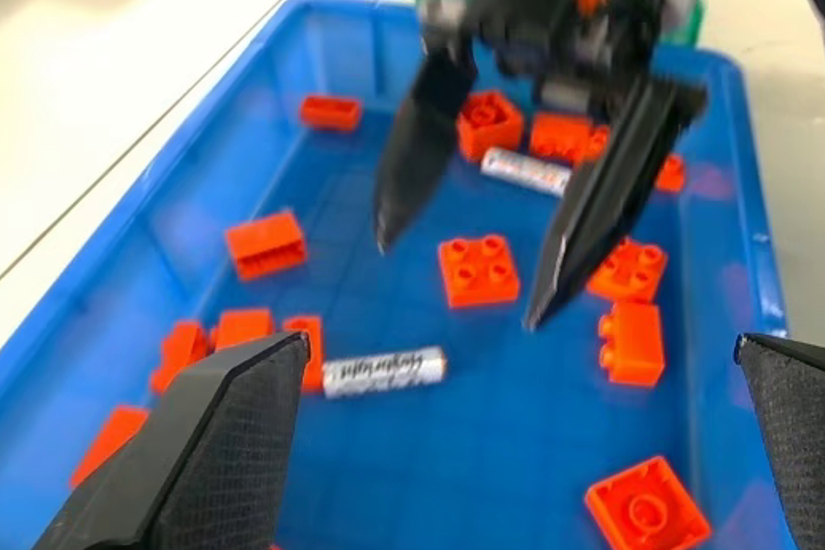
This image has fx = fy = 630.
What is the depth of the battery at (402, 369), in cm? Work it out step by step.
Actual span: about 4.6 cm
Edge pixels: (323, 380), (447, 363)
Apparent span = sqrt((447 - 323)^2 + (380 - 363)^2) = 125 px
Depth = focal length * actual span / apparent span = 630 * 4.6 / 125 = 23.2 cm
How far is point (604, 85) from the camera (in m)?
0.189
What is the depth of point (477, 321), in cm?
26.4
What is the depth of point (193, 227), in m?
0.248
